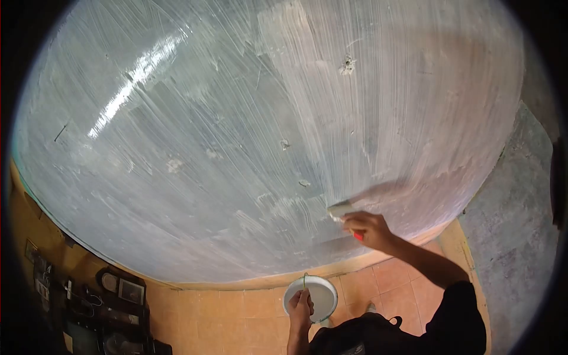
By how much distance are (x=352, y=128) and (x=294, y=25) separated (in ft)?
0.73

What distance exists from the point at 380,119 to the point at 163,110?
0.41 metres

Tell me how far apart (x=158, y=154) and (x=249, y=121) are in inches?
8.40

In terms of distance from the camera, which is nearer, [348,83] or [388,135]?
[348,83]

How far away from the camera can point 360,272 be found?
135.8cm

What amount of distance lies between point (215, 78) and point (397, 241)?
0.48m

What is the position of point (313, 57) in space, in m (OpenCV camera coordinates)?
(0.038, -0.187, 0.221)

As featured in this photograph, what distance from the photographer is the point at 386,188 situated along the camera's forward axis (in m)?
0.51

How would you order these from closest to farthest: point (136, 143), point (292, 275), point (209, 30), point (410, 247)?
1. point (209, 30)
2. point (136, 143)
3. point (410, 247)
4. point (292, 275)

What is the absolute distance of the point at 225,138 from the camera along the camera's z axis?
12.46 inches

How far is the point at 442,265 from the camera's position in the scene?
29.7 centimetres

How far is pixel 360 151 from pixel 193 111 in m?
0.35

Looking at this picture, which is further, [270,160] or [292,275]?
[292,275]

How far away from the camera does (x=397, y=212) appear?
643 millimetres

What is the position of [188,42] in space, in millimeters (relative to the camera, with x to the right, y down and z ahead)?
(-143, -203, 174)

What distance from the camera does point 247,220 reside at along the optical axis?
535mm

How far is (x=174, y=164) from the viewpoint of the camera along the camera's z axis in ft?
1.10

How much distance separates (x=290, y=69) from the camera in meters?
0.23

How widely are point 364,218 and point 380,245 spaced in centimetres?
7.8

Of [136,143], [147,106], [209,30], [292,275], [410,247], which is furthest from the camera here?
[292,275]

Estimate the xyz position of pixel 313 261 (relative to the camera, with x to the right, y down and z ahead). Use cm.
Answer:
(15.3, 45.0, 97.3)

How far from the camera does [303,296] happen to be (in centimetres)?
42.0
